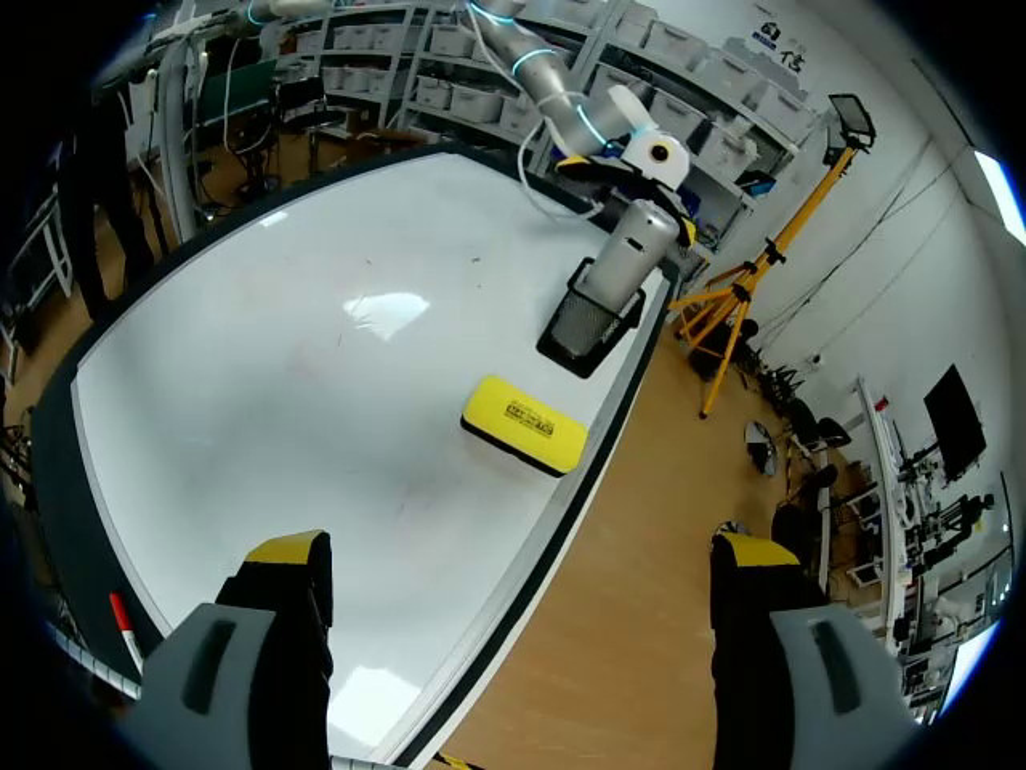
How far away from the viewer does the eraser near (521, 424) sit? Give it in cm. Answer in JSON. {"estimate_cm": 29.4}
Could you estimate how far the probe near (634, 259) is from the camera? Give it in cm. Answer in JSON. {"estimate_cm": 28.0}
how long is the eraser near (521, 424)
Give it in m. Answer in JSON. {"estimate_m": 0.111}
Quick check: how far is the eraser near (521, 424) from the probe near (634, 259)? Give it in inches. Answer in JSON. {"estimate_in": 7.2}
